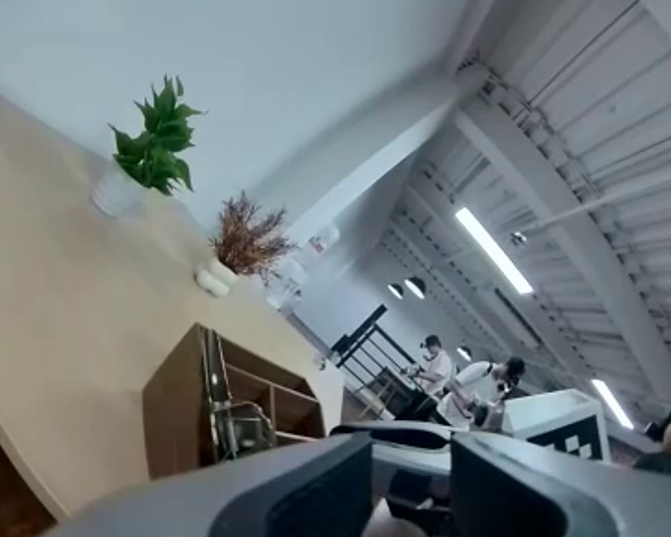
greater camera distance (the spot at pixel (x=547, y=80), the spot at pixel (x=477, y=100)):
spot at pixel (x=477, y=100)
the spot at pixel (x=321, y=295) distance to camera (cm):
442
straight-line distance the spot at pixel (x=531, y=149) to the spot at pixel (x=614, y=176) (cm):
70
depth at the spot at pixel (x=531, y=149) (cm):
183
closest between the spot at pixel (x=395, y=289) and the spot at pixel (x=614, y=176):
spot at pixel (x=614, y=176)
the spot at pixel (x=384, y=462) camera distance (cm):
15
